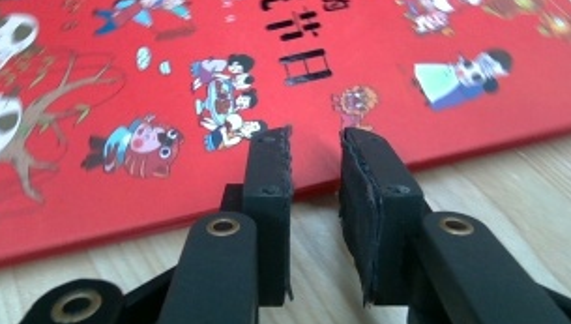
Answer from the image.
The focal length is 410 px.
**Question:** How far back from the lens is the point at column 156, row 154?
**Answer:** 11 centimeters.

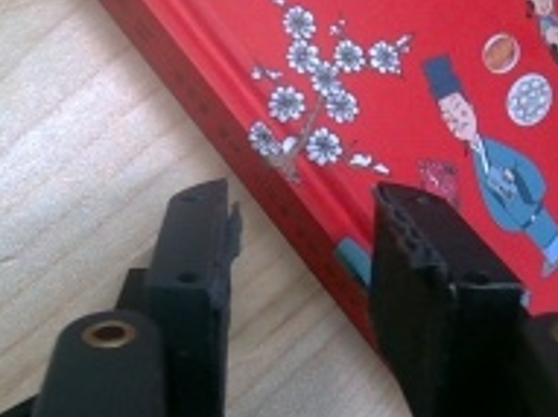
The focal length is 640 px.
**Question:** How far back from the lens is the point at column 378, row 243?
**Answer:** 9 centimeters.

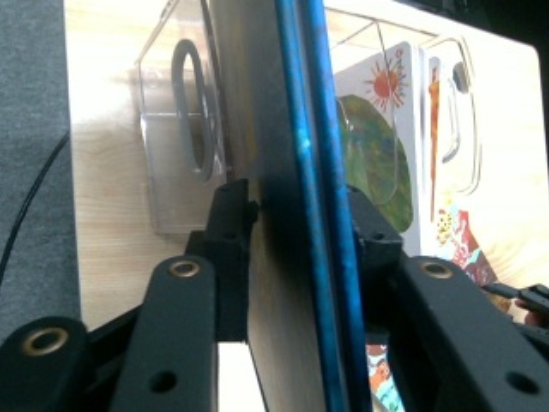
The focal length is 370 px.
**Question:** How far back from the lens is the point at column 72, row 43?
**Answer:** 28 centimeters.

